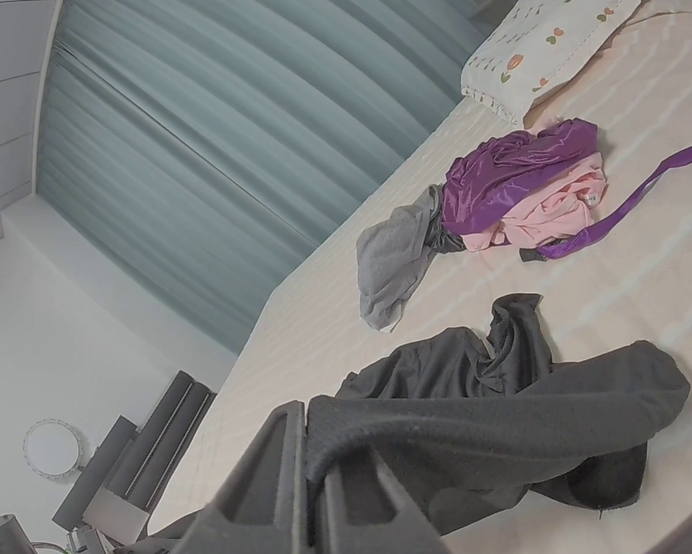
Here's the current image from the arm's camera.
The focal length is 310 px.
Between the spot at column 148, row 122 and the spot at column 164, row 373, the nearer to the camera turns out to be the spot at column 148, row 122.
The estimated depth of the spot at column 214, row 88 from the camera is 1.44 m.
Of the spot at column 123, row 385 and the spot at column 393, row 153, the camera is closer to the spot at column 393, row 153.
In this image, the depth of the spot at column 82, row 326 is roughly 2.28 m.
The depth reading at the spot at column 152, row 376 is 2.56 m.
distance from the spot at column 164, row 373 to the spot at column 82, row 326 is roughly 0.93 m
